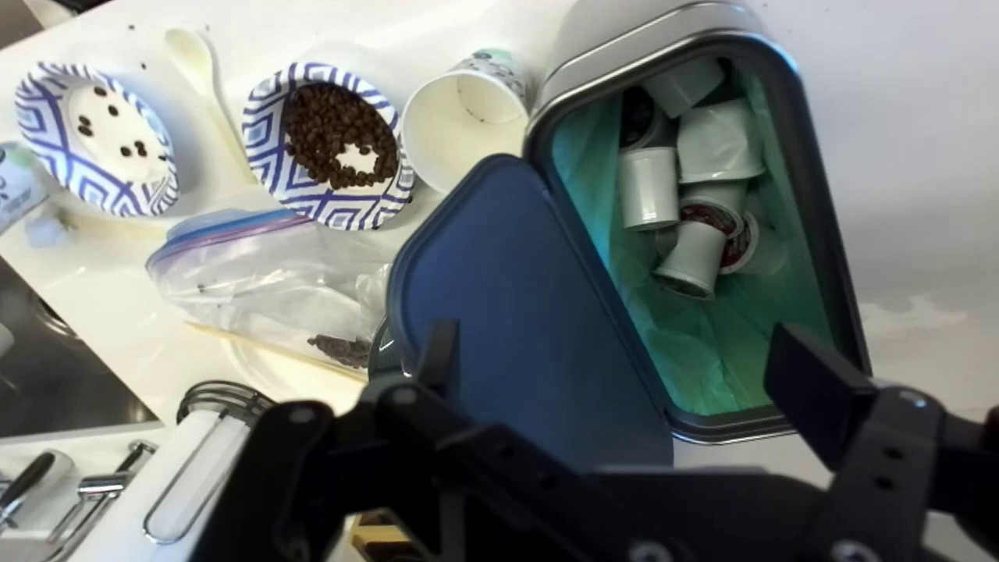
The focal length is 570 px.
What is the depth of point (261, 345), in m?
0.683
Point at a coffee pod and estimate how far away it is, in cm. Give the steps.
Location: (684, 272)
Edges: (681, 293), (699, 223)
Span in the image = √((699 - 681)² + (293 - 223)²) = 72 px
Actual span ≈ 5.2 cm
Distance = focal length · actual span / span in the image = 570 · 5.2 / 72 = 41.2 cm
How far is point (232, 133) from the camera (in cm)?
52.6
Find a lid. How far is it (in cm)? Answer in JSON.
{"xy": [497, 268], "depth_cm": 23.8}
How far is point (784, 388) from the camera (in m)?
0.150
